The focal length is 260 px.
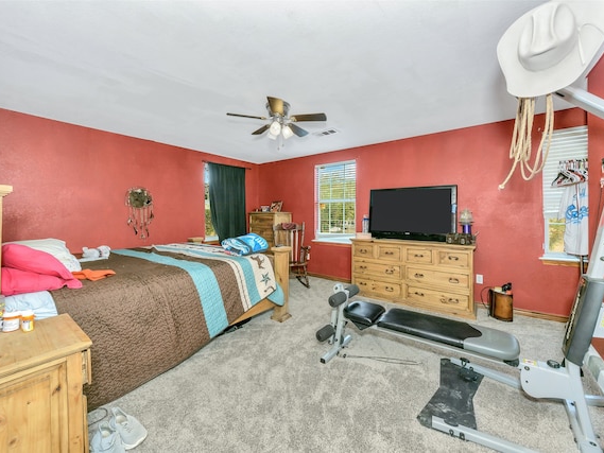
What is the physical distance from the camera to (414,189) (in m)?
3.73

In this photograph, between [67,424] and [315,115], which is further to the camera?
[315,115]

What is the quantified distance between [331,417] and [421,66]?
2.61 m

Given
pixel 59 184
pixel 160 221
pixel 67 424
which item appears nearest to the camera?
pixel 67 424

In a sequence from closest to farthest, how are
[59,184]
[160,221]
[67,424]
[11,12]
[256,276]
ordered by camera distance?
[67,424] < [11,12] < [256,276] < [59,184] < [160,221]

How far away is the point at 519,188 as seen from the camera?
9.93ft

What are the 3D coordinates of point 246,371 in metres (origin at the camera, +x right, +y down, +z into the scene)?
(-0.42, 1.13, 2.01)

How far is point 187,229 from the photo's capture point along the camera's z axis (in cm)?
468

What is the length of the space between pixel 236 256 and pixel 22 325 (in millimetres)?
1748

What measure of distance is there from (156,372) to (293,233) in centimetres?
334

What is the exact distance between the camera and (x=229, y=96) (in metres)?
2.57

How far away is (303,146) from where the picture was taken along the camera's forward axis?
441 cm

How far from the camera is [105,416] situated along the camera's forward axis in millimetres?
1635

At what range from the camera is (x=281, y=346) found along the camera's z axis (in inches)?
93.8

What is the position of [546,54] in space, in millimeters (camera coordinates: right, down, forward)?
(1111, -780, 1124)

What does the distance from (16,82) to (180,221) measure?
253 centimetres

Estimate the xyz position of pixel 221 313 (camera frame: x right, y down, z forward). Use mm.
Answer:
(-721, 786, 2350)

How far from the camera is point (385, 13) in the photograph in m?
1.51

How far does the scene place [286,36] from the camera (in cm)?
171

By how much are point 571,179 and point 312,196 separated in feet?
11.7

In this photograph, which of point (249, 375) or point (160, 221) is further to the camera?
point (160, 221)

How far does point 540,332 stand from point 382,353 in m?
1.79

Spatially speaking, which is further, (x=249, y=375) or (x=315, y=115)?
(x=315, y=115)
